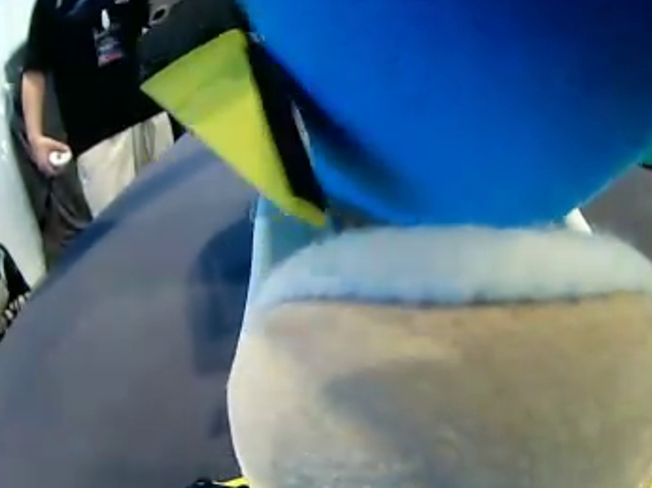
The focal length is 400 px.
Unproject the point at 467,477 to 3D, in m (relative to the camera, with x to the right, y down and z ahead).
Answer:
(0.017, 0.031, 0.043)

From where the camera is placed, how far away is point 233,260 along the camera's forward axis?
0.279 m

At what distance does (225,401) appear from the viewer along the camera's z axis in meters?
0.174

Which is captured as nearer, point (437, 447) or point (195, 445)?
point (437, 447)

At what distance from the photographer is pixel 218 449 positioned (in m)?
0.153

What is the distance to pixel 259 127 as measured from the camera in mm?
68

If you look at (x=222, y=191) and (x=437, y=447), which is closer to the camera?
(x=437, y=447)

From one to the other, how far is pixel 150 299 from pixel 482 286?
26.3cm

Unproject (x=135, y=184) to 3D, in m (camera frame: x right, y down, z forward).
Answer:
(-0.295, -0.099, 0.553)

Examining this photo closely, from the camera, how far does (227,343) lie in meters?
0.208

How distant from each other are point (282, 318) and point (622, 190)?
0.313 m

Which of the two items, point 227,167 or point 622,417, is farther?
point 227,167

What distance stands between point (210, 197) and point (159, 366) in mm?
223

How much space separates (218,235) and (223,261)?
46mm

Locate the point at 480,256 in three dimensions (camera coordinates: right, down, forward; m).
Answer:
(0.024, 0.002, 0.059)

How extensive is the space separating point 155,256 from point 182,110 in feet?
0.941

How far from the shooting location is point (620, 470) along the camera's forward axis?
4.0cm

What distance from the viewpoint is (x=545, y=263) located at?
5.6 cm

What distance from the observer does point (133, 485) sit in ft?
0.479

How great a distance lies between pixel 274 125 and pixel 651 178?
352 millimetres

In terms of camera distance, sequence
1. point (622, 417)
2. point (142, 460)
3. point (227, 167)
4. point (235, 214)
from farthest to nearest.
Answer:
point (227, 167) → point (235, 214) → point (142, 460) → point (622, 417)

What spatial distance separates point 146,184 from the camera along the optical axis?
20.80 inches

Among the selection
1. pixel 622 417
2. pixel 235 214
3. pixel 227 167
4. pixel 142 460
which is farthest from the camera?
pixel 227 167
